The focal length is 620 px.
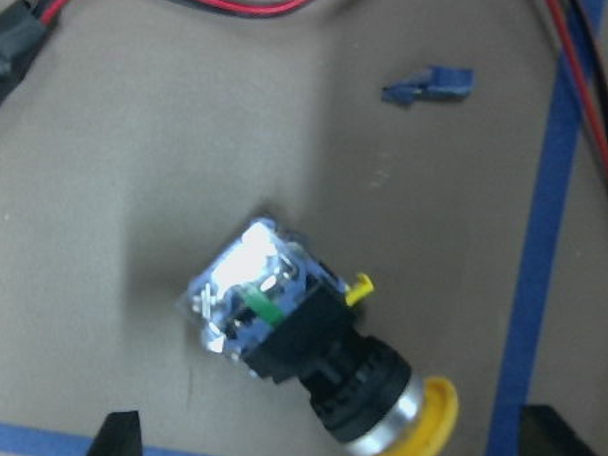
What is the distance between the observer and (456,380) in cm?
19.9

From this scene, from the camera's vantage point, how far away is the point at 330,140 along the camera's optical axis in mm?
183

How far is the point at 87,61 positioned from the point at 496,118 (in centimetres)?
12.2

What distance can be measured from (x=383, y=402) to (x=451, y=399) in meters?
0.023

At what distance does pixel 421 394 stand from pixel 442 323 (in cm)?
3.2

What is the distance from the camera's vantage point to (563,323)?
19.6cm

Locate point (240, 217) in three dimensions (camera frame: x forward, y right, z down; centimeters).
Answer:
(18.6, -1.9, -0.3)

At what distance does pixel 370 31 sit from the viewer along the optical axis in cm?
17.7

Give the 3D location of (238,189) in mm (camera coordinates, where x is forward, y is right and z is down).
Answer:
(185, -20, -12)

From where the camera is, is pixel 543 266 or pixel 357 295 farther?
pixel 543 266

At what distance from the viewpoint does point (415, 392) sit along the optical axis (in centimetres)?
16.7

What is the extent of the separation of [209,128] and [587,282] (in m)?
0.125

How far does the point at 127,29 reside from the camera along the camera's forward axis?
175 mm

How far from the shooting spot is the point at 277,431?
20.0 cm

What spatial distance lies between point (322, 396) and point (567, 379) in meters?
0.086

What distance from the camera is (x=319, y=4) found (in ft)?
0.576

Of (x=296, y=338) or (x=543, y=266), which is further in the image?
(x=543, y=266)

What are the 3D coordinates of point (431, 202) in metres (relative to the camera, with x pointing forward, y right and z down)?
(0.188, 0.039, -0.008)

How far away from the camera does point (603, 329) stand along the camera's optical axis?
0.646 feet

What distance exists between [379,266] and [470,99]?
0.057 metres
